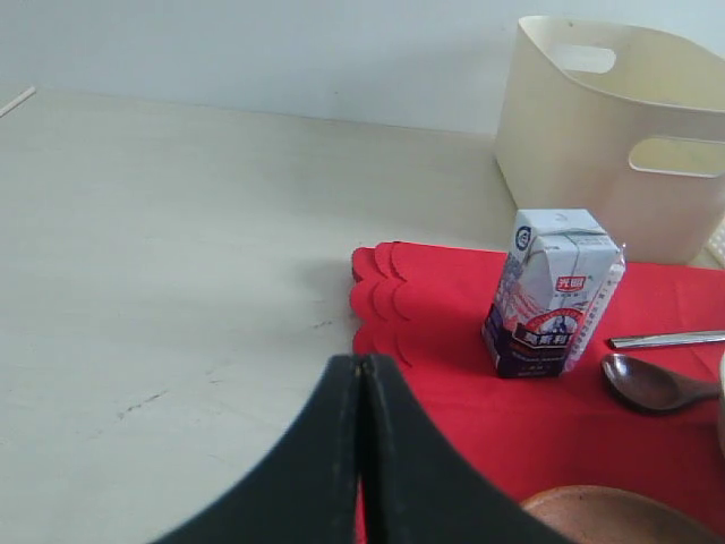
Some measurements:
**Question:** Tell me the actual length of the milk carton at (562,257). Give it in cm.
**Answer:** It comes to about 10.5 centimetres.

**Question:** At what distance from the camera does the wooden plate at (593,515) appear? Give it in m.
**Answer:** Roughly 0.277 metres.

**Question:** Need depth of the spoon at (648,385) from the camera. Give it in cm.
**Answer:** 35.1 centimetres or so.

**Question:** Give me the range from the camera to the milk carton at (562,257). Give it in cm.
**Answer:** The depth is 29.3 centimetres.

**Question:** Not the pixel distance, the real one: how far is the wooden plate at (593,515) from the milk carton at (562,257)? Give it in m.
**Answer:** ~0.127 metres

